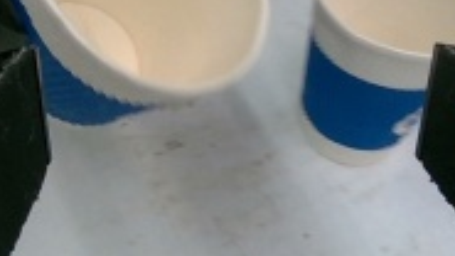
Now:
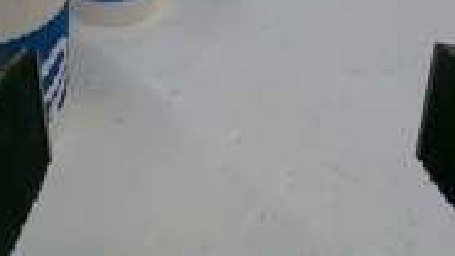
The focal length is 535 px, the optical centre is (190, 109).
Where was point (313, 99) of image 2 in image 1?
out of view
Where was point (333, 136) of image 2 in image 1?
out of view
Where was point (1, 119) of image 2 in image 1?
on the gripper
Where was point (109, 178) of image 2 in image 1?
out of view
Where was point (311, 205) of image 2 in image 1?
out of view
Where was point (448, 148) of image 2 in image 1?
on the gripper
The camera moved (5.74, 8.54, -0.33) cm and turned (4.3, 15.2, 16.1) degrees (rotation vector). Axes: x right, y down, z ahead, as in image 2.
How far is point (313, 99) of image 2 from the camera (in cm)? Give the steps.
Same point in image 1: out of view, so can't triangulate
Depth ≈ 26.5 cm
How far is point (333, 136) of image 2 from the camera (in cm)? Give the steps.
Same point in image 1: out of view, so can't triangulate
Depth ≈ 24.7 cm
